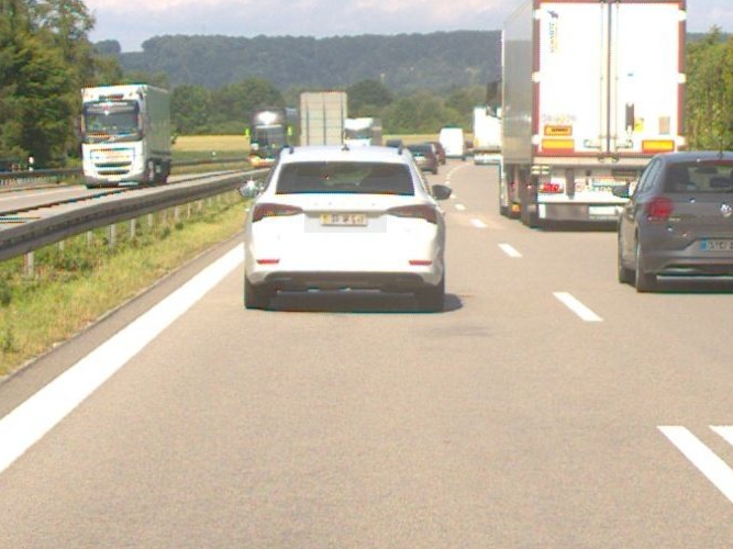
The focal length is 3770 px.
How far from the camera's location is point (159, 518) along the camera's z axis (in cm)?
1463

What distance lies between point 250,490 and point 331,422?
350cm

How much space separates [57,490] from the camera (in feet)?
51.7

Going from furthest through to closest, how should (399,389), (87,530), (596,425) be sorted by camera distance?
(399,389)
(596,425)
(87,530)

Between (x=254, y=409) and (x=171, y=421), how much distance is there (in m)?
0.99

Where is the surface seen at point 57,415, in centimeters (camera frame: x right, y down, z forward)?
(-159, 72, 1937)

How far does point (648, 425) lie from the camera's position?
63.4 feet

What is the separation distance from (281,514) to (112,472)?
72.2 inches

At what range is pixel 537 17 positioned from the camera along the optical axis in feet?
250

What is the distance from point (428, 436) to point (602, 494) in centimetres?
293

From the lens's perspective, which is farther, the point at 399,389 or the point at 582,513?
the point at 399,389

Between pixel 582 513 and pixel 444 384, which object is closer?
pixel 582 513

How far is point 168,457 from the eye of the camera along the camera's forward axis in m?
17.2

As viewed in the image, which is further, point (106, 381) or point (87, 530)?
point (106, 381)

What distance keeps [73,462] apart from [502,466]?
1.95 m

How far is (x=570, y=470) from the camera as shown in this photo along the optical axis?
55.1 ft

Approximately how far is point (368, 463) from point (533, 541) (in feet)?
10.9

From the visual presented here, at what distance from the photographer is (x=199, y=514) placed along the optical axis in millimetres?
14726

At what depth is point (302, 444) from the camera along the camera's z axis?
18.0 meters

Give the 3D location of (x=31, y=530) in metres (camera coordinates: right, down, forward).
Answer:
(-1.25, 0.95, 14.08)

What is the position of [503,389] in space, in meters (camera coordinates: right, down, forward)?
(0.80, 0.66, 21.83)

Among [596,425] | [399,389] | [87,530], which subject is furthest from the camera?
[399,389]

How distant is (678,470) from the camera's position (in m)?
16.8
